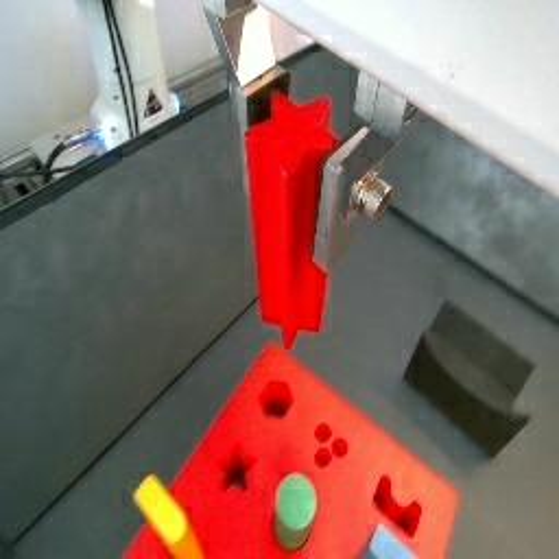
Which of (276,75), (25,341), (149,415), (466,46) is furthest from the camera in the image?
(149,415)

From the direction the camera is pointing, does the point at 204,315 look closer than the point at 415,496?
No

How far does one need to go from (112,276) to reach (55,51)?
606mm

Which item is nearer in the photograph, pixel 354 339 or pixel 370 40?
pixel 370 40

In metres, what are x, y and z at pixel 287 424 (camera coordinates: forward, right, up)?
(0.363, 0.015, -0.114)

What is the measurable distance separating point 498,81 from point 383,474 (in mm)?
332

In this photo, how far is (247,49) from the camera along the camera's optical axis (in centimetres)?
12.7

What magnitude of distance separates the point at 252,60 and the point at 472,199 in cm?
55.4

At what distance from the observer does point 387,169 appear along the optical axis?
25.03 inches

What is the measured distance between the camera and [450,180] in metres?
0.583

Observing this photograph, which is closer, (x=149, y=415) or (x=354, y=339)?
(x=149, y=415)

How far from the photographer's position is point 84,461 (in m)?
0.375

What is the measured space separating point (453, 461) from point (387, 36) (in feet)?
1.389

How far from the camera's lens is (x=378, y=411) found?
0.428 metres

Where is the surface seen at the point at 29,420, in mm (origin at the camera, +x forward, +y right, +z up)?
(345, -248, -106)

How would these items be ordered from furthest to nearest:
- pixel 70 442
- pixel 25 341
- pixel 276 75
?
pixel 70 442
pixel 25 341
pixel 276 75

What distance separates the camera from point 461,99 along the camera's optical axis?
2.64 inches

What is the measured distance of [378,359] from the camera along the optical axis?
0.468 metres

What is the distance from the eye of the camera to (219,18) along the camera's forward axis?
0.118 meters

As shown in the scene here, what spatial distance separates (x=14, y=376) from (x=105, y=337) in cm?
8.8

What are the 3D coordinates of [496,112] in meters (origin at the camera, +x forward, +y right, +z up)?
(0.064, 0.042, 0.024)

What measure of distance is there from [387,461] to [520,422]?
0.477ft

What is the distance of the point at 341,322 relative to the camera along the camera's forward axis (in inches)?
19.62
